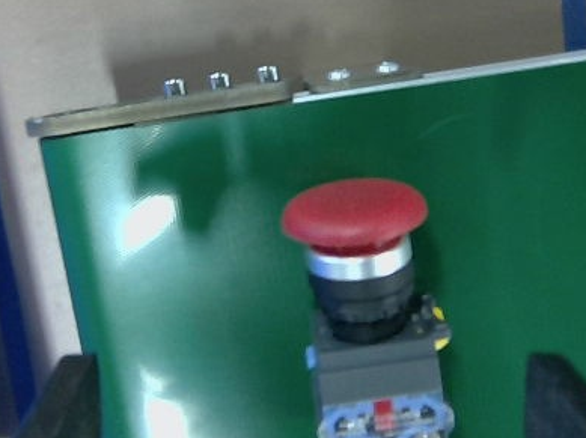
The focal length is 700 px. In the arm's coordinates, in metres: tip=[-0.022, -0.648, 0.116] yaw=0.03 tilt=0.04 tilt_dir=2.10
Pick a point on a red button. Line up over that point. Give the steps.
Red button: at (342, 219)
Spot straight below the gripper: (310, 294)
Gap right in the image ~ 0.010 m
Gap up in the image ~ 0.025 m
Image right, in the arm's axes = (cos(yaw), sin(yaw)) = (cos(0.03), sin(0.03)) = (1.000, 0.030)
Image up, in the arm's axes = (-sin(yaw), cos(yaw)) = (-0.030, 1.000)
Move = gap right * image right + gap up * image up = 0.010 * (1.000, 0.030) + 0.025 * (-0.030, 1.000) = (0.009, 0.025) m
Target = tip + move = (-0.022, -0.648) + (0.009, 0.025) = (-0.013, -0.623) m
Length of the move = sqrt(0.009**2 + 0.025**2) = 0.027 m
Lined up to begin with (within 0.02 m)? 0.027 >= 0.02, so no
